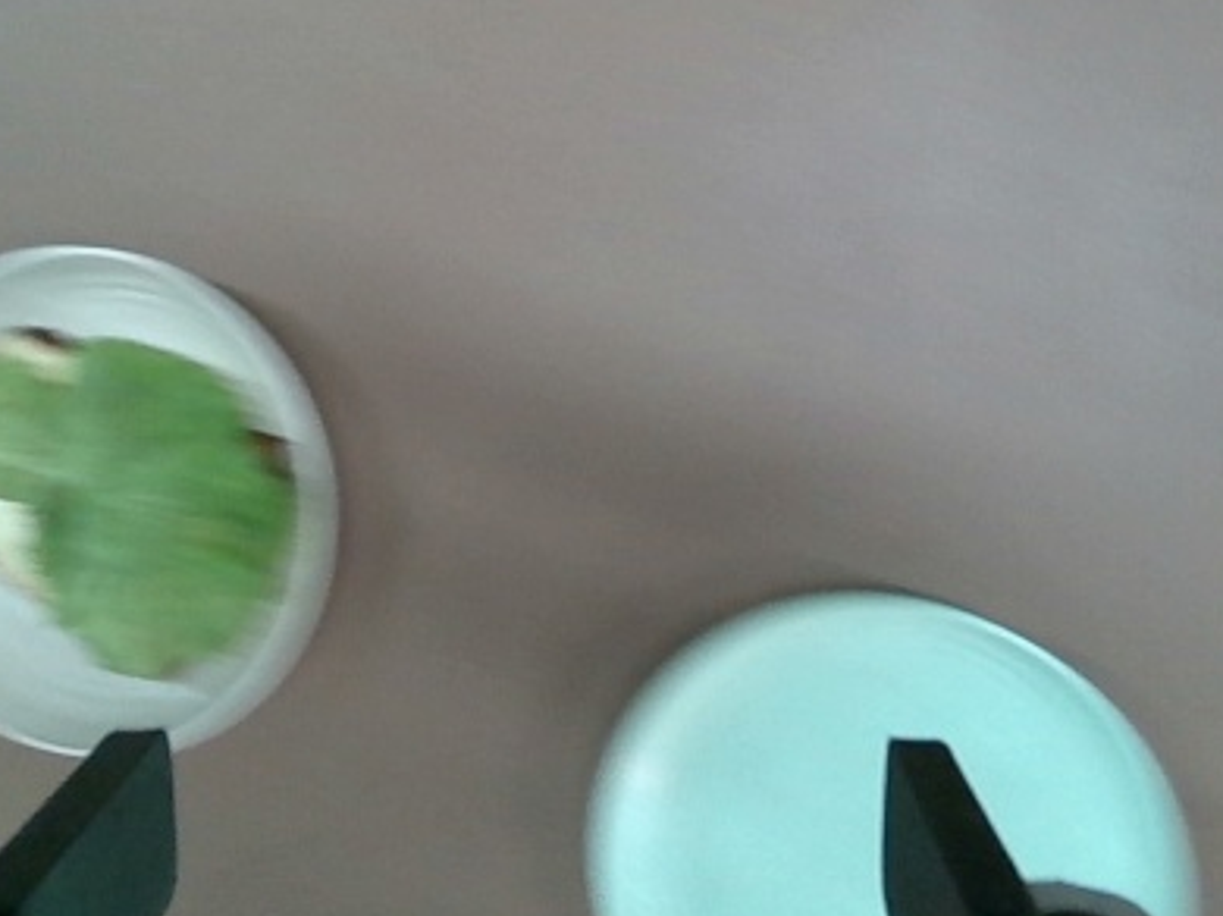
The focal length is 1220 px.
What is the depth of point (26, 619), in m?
0.49
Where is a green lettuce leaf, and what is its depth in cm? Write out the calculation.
Position in the image: (161, 512)
Endpoints: (41, 531), (195, 362)
Apparent size = √((195 - 41)² + (531 - 362)²) = 229 px
Actual size ≈ 8.8 cm
Depth = focal length × actual size / apparent size = 1220 × 8.8 / 229 = 46.9 cm
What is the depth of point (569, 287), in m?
0.46
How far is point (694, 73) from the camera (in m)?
0.45
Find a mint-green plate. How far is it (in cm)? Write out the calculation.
Position in the image: (732, 842)
Endpoints: (595, 906), (1136, 734)
Apparent size = √((1136 - 595)² + (906 - 734)²) = 568 px
Actual size ≈ 19.8 cm
Depth = focal length × actual size / apparent size = 1220 × 19.8 / 568 = 42.5 cm
